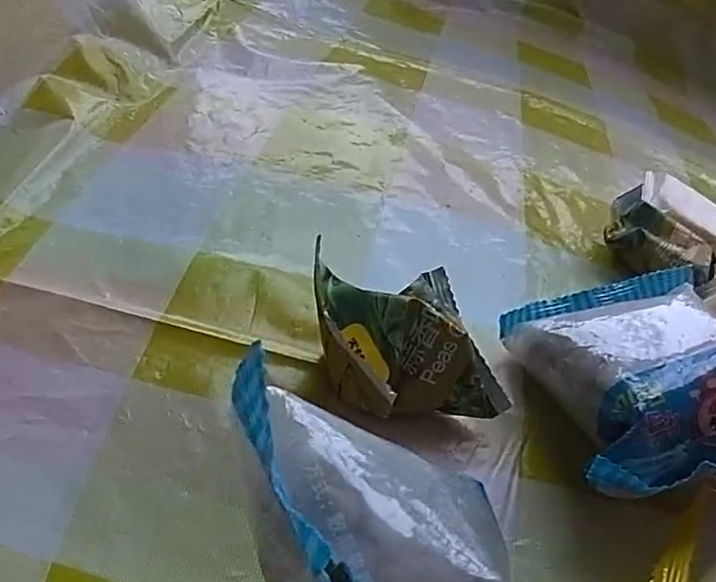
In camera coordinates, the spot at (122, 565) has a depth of 4.9 inches.
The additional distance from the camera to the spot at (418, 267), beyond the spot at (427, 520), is 4.8 inches.
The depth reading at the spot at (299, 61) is 12.6 inches.
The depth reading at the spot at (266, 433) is 3.6 inches.
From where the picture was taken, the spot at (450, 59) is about 14.7 inches away.
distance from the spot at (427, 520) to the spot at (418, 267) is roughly 5.1 inches
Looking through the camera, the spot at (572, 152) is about 12.3 inches away.
